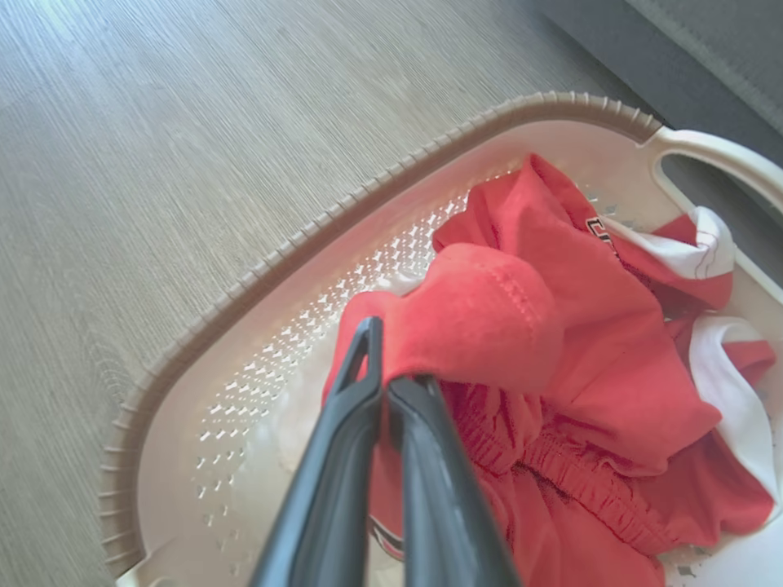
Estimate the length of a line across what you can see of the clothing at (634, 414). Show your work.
Physical size ≈ 20.5 cm
Opposite edges: (454, 217), (741, 532)
Size in the image = sqrt((741 - 454)^2 + (532 - 217)^2) = 426 px
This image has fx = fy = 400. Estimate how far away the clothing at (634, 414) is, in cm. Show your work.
Depth = focal length * physical size / size in the image = 400 * 20.5 / 426 = 19.2 cm
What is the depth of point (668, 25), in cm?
26.0
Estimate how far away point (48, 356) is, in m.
0.309
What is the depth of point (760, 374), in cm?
20.2
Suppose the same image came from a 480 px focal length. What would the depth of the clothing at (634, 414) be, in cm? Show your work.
Depth = focal length * physical size / size in the image = 480 * 20.5 / 426 = 23.1 cm
